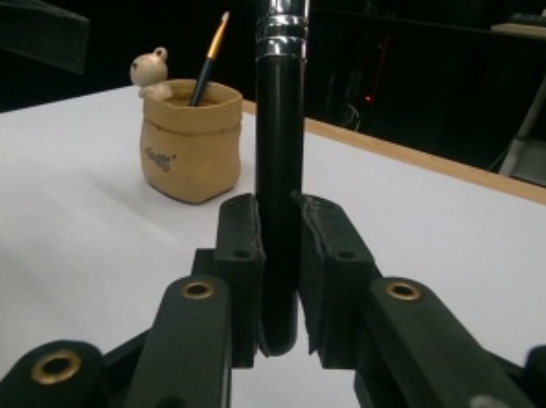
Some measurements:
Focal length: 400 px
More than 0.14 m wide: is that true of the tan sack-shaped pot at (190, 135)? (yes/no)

no

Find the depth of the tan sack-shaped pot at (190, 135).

28.4 cm

